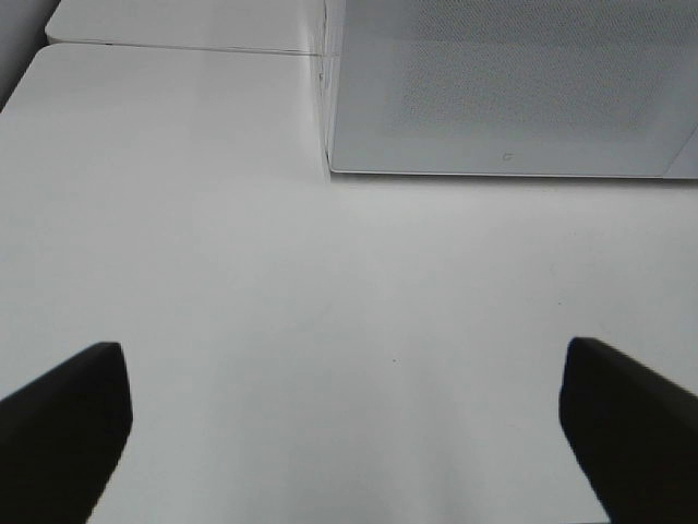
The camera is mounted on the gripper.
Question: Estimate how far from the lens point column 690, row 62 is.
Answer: 46.3 centimeters

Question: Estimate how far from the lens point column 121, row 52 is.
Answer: 66.8 centimeters

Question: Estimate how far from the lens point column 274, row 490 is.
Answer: 34.9 centimeters

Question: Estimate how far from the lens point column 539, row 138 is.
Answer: 51.5 centimeters

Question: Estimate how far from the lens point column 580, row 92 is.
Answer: 48.0 centimeters

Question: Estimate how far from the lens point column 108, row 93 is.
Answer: 61.2 centimeters

